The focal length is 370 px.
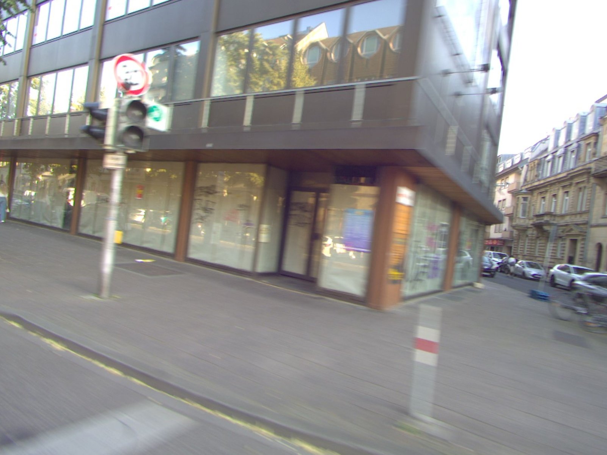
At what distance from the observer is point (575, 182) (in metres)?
30.9

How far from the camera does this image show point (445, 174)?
23.9ft

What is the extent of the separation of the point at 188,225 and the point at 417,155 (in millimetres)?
6921

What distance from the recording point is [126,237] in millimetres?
12391

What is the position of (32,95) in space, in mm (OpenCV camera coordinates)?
(-12304, -5756, 17848)

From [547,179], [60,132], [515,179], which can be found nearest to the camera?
[60,132]

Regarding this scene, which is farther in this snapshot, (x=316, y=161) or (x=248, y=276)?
(x=248, y=276)

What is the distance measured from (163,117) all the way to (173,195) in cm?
468

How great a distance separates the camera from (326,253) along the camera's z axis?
8101mm

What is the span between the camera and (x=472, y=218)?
1396 centimetres

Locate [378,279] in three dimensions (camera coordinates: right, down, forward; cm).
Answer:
(149, 99, 731)

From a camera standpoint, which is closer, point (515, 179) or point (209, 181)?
point (209, 181)

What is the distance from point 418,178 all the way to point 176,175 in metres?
6.93

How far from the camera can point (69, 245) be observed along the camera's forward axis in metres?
12.0

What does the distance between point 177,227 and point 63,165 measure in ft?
24.5

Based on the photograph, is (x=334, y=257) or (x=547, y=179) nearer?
(x=334, y=257)

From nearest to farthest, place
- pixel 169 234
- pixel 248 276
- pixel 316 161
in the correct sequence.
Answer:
pixel 316 161
pixel 248 276
pixel 169 234

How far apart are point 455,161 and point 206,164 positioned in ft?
21.2

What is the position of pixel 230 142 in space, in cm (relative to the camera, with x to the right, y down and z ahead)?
(-153, -171, 799)

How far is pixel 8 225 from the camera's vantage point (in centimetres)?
1564

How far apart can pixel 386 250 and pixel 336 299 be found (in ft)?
4.90

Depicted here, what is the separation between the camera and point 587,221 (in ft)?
94.0

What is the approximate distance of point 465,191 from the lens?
8.98m
